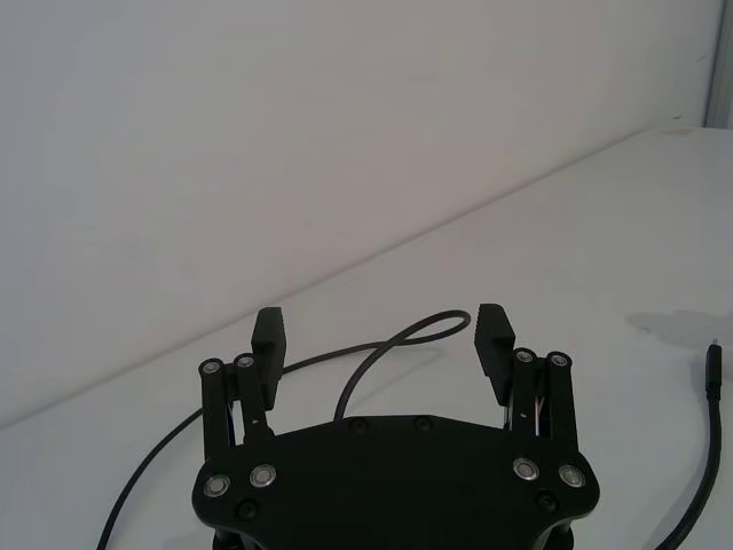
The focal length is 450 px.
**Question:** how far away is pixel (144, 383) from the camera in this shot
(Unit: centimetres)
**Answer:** About 44.4 centimeters.

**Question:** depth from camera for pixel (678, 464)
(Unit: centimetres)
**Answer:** About 26.3 centimeters.

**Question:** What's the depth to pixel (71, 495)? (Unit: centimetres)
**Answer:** About 34.5 centimeters.

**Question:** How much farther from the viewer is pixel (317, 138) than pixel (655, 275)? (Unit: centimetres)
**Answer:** About 6.5 centimeters.

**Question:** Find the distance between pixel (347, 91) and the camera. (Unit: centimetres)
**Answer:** About 47.5 centimeters.

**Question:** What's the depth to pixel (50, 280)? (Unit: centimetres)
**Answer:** About 39.1 centimeters.

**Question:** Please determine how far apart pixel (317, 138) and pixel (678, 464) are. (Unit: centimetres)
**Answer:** About 40.9 centimeters.

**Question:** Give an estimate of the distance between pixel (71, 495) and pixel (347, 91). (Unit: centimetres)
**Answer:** About 44.0 centimeters.

